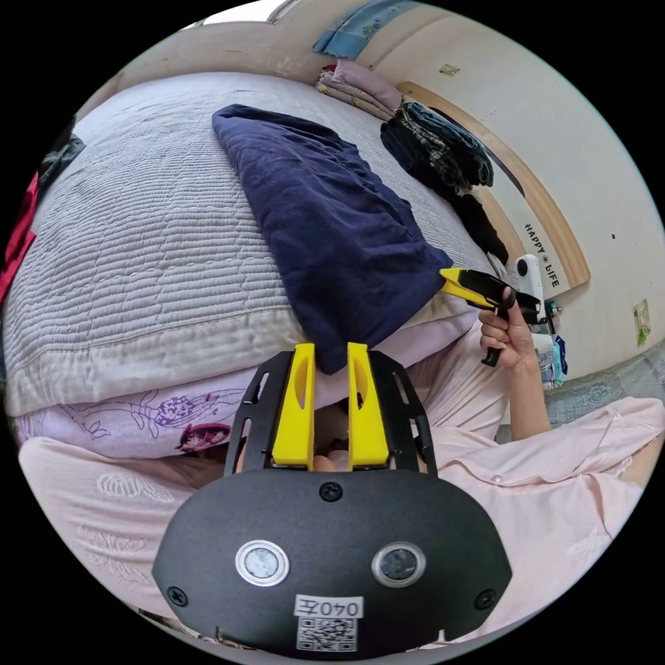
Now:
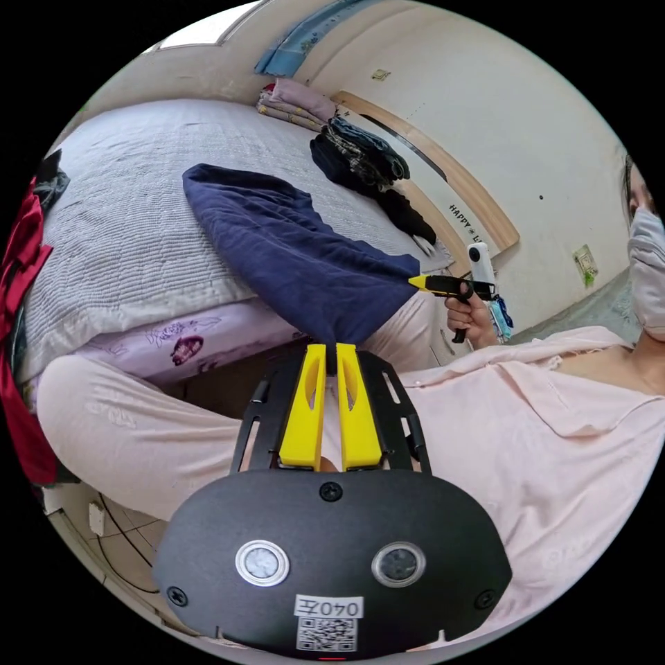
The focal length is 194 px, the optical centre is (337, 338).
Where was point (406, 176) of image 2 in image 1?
[490, 183]
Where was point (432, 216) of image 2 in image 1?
[506, 233]
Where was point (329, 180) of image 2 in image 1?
[405, 171]
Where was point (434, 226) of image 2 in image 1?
[507, 245]
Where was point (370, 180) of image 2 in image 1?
[450, 180]
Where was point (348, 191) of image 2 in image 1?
[425, 188]
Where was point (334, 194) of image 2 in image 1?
[414, 190]
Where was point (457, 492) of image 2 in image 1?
on the gripper
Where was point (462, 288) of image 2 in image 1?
moved
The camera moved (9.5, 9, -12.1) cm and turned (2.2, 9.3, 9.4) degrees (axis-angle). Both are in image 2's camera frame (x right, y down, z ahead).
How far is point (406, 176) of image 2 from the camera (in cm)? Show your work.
In image 1: (490, 183)
Lens distortion: too large to triangulate
Estimated depth: about 72.9 cm
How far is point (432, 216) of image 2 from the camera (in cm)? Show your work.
In image 1: (506, 233)
Lens distortion: too large to triangulate
Estimated depth: about 102.7 cm
